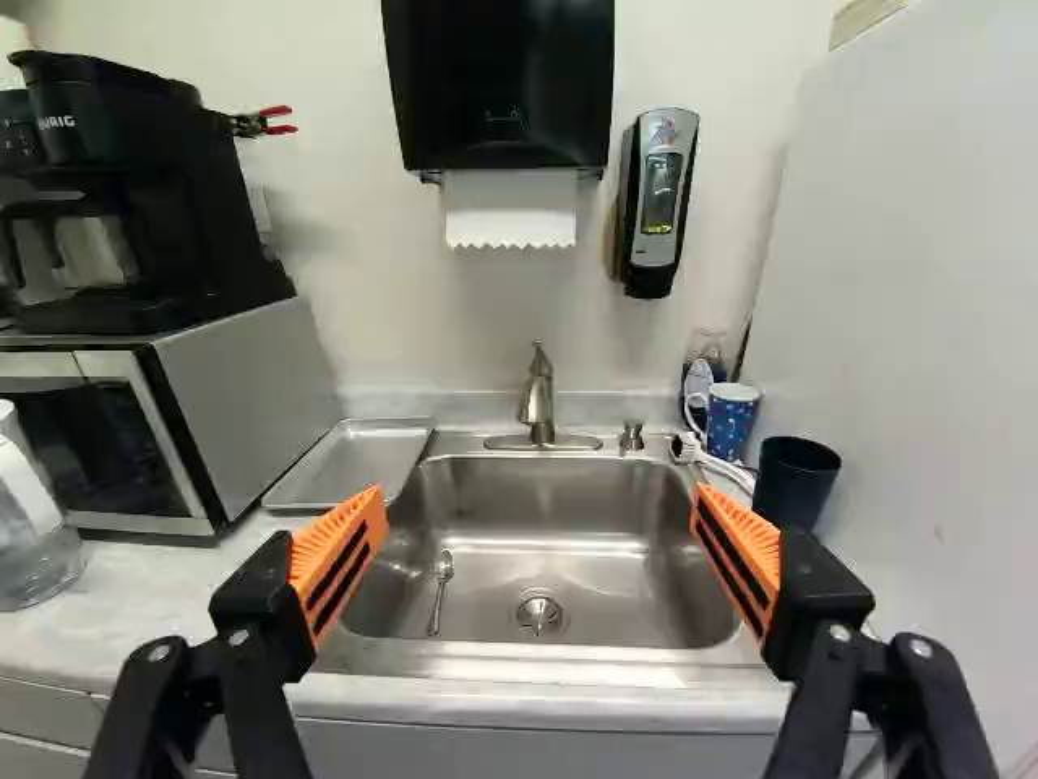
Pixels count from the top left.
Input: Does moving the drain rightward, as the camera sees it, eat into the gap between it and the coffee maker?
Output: no
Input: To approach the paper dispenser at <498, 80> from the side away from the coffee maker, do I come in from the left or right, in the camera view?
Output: right
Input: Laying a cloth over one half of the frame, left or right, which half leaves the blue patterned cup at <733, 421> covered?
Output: right
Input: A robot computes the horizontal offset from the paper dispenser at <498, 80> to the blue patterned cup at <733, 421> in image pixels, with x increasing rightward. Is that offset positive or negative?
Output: positive
